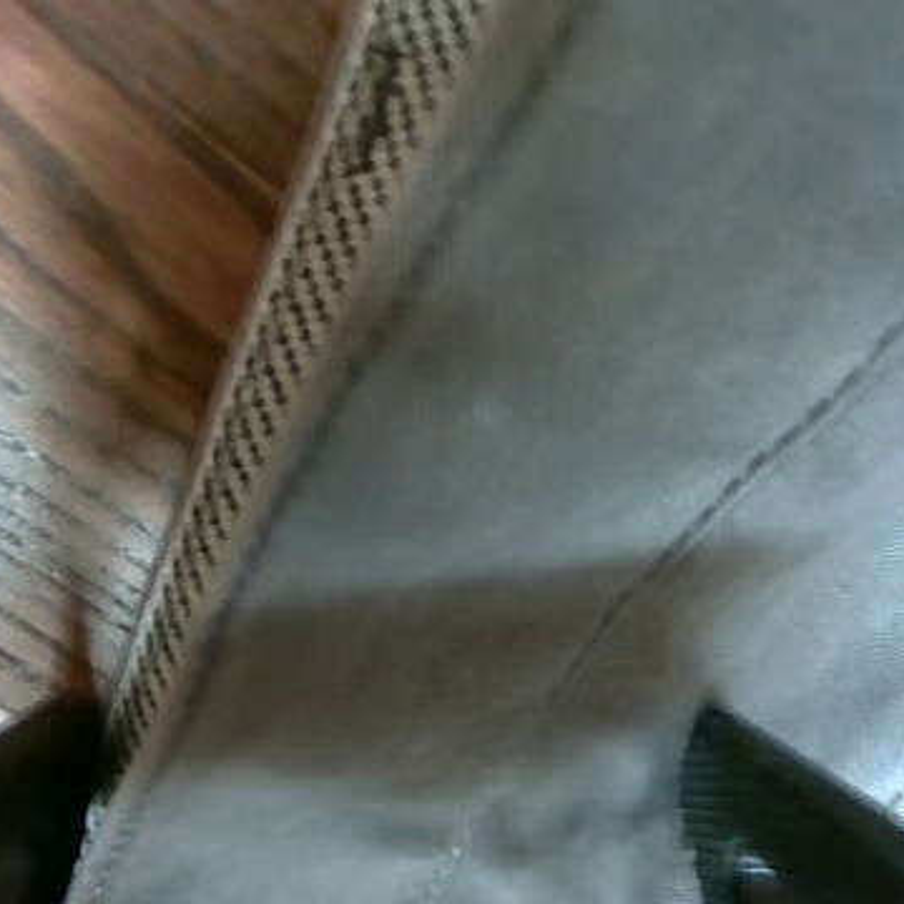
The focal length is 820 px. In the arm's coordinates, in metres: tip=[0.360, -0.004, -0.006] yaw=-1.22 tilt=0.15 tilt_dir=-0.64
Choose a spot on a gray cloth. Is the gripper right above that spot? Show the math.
Gray cloth: at (747, 450)
Spot straight below the gripper: (382, 720)
Offset right in the image: about 0.042 m
Offset up in the image: about 0.033 m
Image right, in the arm's axes = (cos(yaw), sin(yaw)) = (cos(-1.22), sin(-1.22)) = (0.344, -0.939)
Image up, in the arm's axes = (-sin(yaw), cos(yaw)) = (0.939, 0.344)
Move = offset right * image right + offset up * image up = 0.042 * (0.344, -0.939) + 0.033 * (0.939, 0.344) = (0.045, -0.028) m
New position = tip + move = (0.360, -0.004) + (0.045, -0.028) = (0.405, -0.032) m
Length of the move = sqrt(0.045^2 + (-0.028)^2) = 0.053 m
Lined up (within 0.02 m)? 0.053 >= 0.02, so no
